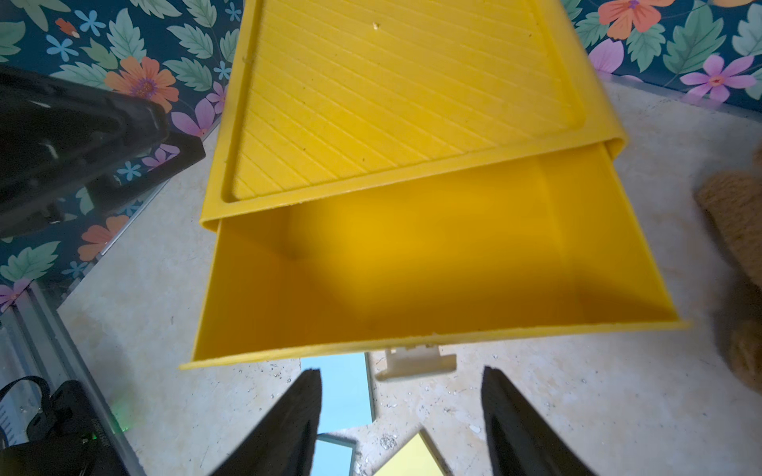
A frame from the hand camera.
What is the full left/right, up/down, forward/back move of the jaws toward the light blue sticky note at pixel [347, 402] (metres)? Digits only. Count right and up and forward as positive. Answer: [-0.049, -0.189, 0.114]
